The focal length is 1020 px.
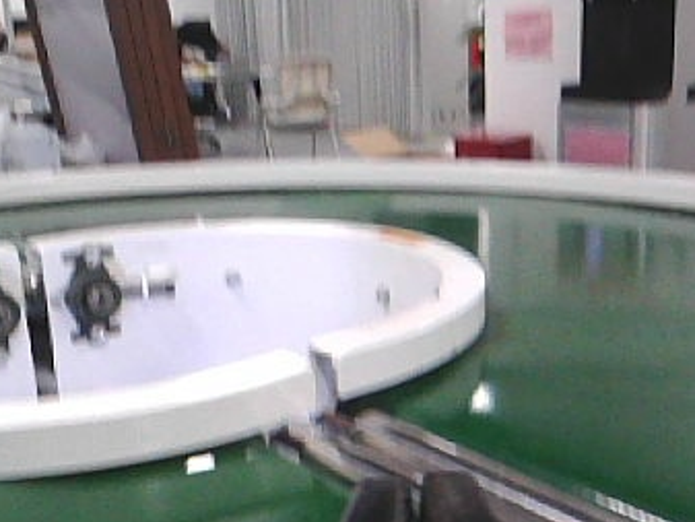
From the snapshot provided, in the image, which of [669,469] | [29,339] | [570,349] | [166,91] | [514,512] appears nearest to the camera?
[514,512]

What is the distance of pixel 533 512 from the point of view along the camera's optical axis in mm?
559

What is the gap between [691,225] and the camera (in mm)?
1298

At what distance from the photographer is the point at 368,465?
634mm

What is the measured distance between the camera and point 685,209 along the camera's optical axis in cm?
140.9

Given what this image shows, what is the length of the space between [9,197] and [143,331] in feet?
1.874

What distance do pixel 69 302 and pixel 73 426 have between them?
53.6 centimetres

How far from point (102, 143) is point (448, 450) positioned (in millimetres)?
1836

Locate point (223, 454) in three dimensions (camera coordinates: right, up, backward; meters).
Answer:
(-0.079, -0.124, -0.653)

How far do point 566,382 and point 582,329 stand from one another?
13.9 cm

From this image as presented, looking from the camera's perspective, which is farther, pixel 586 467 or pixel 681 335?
pixel 681 335

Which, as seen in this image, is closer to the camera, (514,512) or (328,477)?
(514,512)

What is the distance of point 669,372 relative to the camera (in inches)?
30.28

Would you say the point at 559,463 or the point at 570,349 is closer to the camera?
the point at 559,463

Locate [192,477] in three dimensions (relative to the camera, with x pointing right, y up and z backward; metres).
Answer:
(-0.094, -0.132, -0.622)

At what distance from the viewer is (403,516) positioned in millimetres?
108

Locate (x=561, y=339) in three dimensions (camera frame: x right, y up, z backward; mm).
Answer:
(183, -67, -859)

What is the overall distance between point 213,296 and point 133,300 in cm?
9.0

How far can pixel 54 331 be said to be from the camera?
1144 millimetres

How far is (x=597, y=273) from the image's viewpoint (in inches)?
42.52

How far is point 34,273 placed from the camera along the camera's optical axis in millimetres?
1115

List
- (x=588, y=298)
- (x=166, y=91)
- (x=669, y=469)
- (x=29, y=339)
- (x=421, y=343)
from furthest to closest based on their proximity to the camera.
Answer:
1. (x=166, y=91)
2. (x=29, y=339)
3. (x=588, y=298)
4. (x=421, y=343)
5. (x=669, y=469)

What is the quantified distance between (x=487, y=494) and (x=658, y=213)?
0.909m
